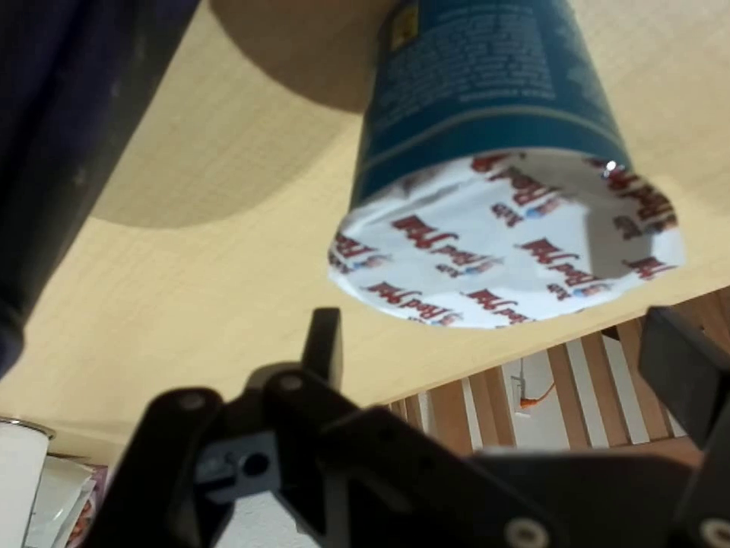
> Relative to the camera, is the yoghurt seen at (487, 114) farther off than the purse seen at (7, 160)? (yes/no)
yes
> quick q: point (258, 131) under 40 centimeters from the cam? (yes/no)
yes
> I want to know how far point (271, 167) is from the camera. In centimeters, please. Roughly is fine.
26
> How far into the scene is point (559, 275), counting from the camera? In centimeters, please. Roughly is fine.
17
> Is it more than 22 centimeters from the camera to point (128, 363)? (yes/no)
yes
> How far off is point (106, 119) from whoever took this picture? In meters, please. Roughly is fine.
0.12
